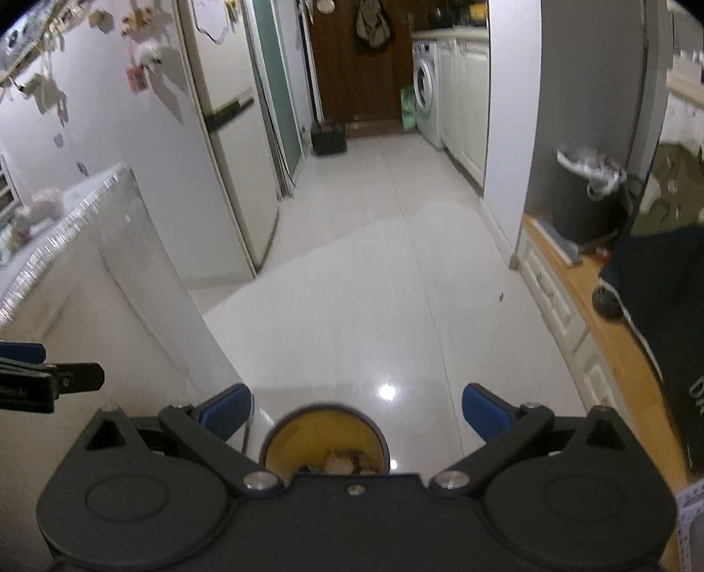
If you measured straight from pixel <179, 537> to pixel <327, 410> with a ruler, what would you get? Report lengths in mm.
628
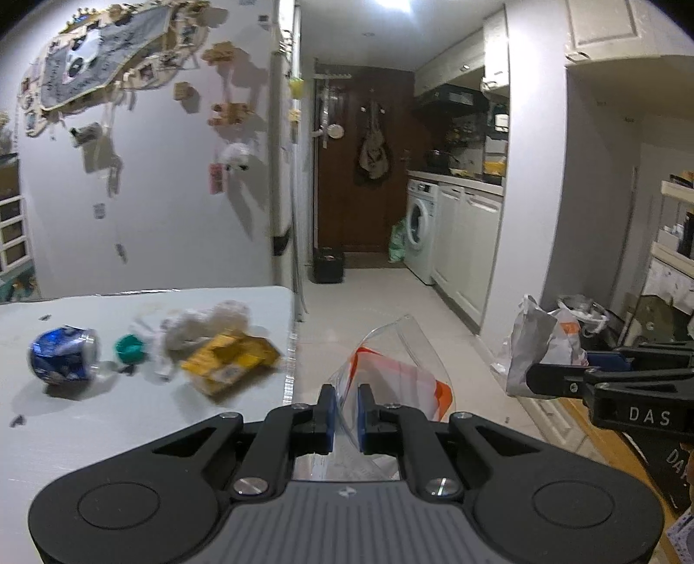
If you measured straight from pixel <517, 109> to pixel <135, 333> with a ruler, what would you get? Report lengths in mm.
1641
